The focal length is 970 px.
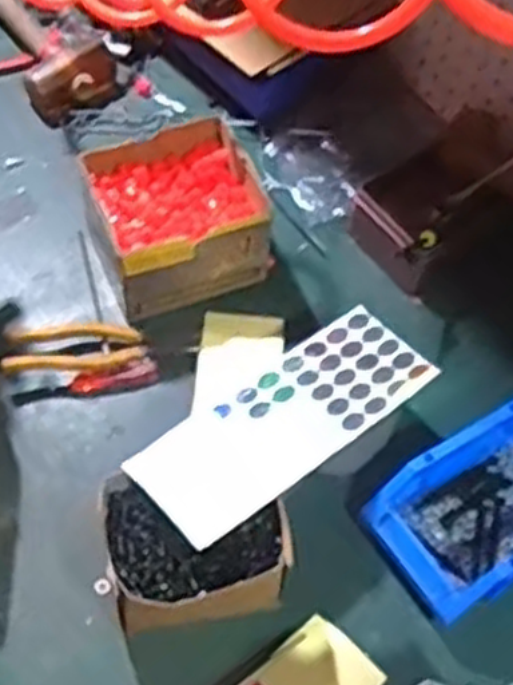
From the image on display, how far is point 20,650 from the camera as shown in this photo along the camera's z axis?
0.753 m

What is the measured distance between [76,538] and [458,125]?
548 millimetres

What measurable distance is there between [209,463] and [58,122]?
1.610ft

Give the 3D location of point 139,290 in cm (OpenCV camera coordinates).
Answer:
(-10.8, -4.7, 89.2)

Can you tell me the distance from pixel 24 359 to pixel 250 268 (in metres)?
0.228

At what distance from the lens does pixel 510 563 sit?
74.5 cm

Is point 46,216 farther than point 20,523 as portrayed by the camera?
Yes

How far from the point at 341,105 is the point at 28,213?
368mm

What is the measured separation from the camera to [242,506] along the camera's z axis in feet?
2.392

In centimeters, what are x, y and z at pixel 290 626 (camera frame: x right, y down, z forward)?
(2.7, 23.3, 78.6)

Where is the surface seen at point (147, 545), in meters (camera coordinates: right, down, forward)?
(-0.084, 0.156, 0.737)

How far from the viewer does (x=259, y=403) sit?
786 millimetres

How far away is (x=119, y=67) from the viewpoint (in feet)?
3.615

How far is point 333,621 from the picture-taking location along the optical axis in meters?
0.790

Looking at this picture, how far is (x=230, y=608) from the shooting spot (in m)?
0.779

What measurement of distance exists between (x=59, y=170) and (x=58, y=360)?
24.1 cm

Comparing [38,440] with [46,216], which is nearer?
[38,440]

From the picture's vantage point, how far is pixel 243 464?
29.53 inches

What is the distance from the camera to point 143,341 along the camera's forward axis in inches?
35.25

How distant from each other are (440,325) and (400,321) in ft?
0.135
